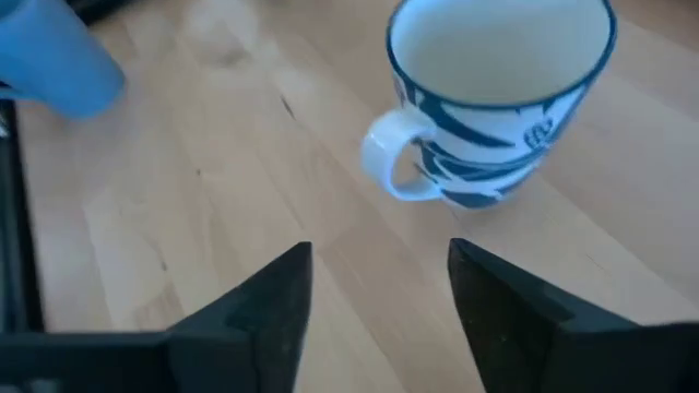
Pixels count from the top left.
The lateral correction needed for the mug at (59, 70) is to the left.
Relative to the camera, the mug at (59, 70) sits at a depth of 297mm.
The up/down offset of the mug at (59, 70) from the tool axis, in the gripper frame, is 52mm up.
